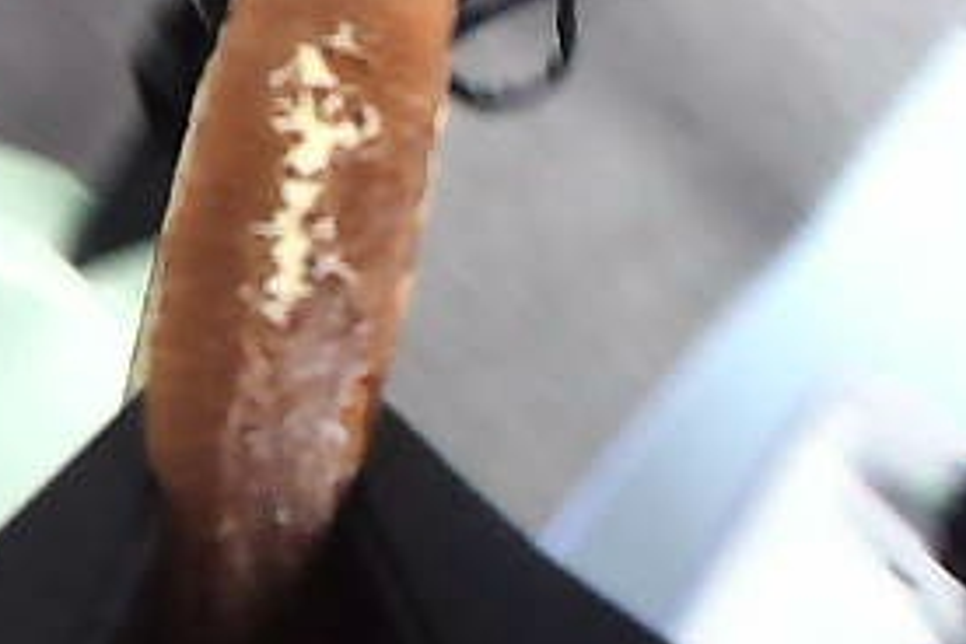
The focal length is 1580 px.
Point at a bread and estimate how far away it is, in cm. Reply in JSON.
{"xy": [299, 201], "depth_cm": 9.9}
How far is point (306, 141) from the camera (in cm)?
10.0
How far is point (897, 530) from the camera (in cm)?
57.0
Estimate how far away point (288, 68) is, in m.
0.101
